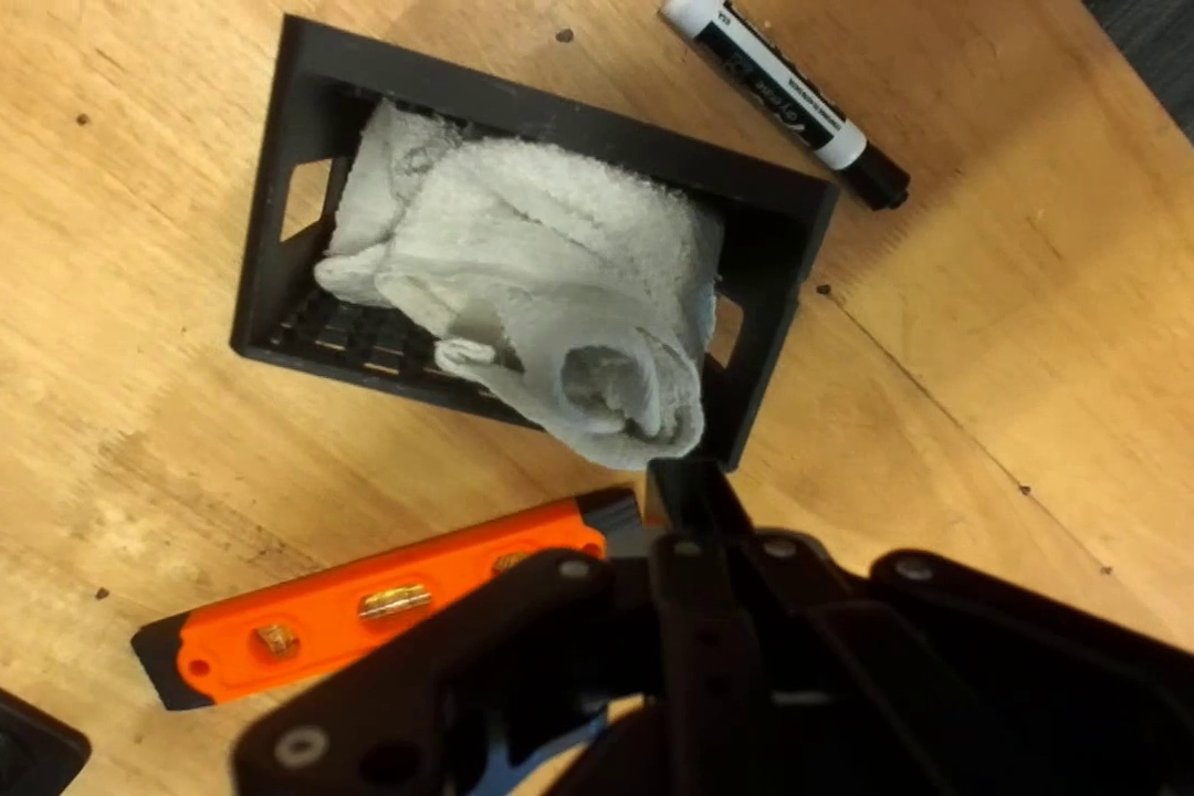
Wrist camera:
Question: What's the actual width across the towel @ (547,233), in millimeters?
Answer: My estimate is 61mm.

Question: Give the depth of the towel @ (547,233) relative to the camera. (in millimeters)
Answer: Maybe 196mm.

